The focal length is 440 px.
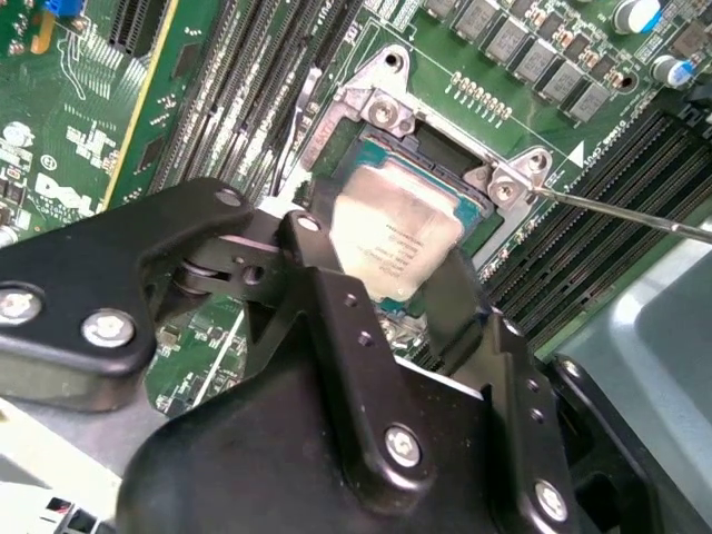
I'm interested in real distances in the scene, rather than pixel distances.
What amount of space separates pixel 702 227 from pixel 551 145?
66 millimetres

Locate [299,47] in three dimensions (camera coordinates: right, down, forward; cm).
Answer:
(-1.6, -6.2, 12.6)

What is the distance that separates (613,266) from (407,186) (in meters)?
0.08

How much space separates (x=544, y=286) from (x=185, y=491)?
0.15 metres

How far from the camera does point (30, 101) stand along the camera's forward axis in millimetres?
139

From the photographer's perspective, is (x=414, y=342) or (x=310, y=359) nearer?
(x=310, y=359)

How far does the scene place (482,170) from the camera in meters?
0.14

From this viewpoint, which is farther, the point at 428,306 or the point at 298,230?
the point at 428,306

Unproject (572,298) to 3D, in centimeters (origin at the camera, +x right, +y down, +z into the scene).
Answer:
(8.3, 1.3, 16.7)

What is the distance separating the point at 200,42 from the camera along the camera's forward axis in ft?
0.40

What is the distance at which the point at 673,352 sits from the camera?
143mm

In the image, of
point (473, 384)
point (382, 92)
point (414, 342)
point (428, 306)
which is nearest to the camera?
point (473, 384)

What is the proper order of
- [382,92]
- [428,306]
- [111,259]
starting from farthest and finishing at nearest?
[428,306] > [382,92] > [111,259]

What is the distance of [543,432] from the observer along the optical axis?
8.1 cm

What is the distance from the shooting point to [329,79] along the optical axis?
131 millimetres

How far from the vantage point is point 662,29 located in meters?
0.12

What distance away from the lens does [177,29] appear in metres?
0.10

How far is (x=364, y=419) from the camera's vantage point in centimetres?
6.2

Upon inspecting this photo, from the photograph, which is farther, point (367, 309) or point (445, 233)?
point (445, 233)

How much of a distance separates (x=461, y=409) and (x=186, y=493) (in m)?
0.05

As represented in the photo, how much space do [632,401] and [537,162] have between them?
0.279 feet

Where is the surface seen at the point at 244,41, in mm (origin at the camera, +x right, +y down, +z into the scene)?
(-31, -64, 125)

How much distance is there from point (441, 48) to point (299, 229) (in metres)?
0.07
